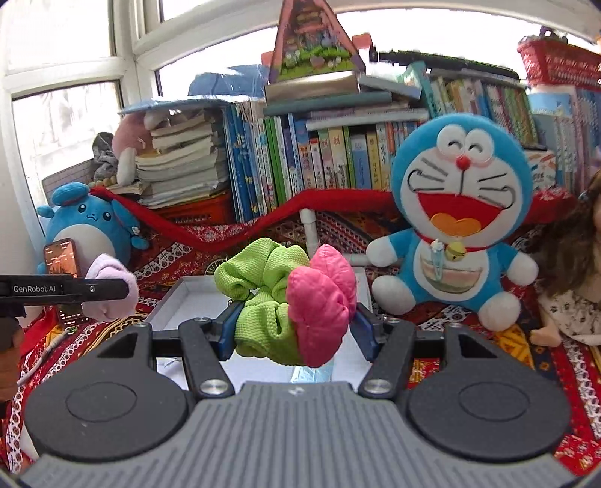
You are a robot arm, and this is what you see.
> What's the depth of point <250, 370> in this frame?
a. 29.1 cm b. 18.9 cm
a
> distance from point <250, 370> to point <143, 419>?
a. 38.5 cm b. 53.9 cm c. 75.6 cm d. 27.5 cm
d
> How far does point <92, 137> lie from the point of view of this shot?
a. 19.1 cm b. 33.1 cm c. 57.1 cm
c
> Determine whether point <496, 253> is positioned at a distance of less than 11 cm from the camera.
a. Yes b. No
b
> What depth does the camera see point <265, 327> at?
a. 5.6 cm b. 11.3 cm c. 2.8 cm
b
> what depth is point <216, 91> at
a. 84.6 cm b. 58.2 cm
b
